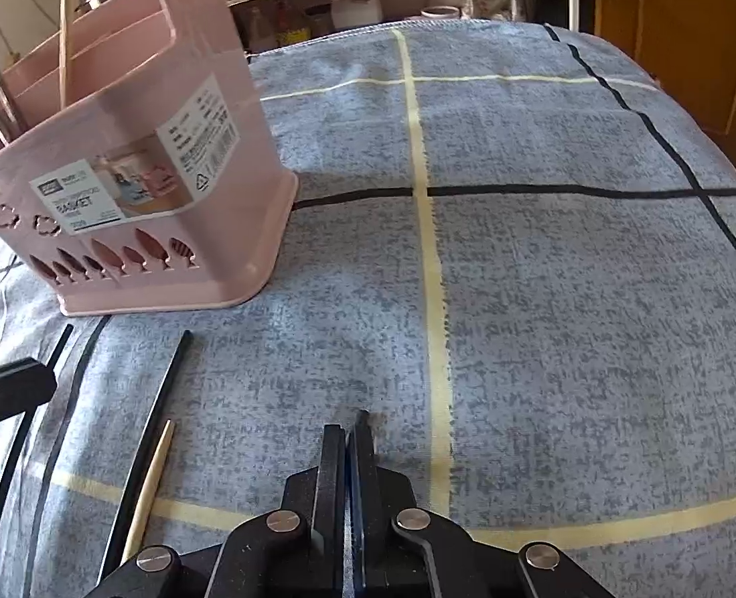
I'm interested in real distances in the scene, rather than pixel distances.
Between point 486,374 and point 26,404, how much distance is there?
0.183m

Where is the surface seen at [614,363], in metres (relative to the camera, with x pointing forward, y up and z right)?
(0.126, -0.021, 0.087)

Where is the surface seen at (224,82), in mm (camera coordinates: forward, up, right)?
(145, 90, -57)

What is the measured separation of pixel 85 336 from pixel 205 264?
89mm

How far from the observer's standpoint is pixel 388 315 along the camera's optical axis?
15.6 centimetres

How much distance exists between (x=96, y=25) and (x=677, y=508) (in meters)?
0.324

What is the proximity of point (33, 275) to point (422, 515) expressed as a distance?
301 millimetres

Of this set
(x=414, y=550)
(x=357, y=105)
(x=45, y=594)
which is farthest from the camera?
(x=357, y=105)

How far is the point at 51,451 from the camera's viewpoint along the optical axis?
141 mm

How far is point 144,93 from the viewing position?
103 millimetres

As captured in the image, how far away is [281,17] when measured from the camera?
3.699 feet

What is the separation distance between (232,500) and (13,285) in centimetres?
26.1

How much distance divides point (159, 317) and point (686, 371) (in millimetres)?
226

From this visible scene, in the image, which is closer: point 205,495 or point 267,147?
point 205,495

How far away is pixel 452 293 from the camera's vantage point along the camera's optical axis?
6.17 inches

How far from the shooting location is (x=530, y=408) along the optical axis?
0.123 m

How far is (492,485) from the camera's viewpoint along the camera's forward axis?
4.36 inches

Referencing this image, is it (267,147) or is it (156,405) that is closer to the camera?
(156,405)

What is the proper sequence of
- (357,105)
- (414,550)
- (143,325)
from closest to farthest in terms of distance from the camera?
(414,550) < (143,325) < (357,105)

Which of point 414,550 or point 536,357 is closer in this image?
point 414,550

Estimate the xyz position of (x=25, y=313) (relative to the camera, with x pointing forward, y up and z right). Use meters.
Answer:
(0.207, -0.004, -0.230)

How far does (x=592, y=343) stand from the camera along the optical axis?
132 millimetres

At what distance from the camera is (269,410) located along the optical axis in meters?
0.139
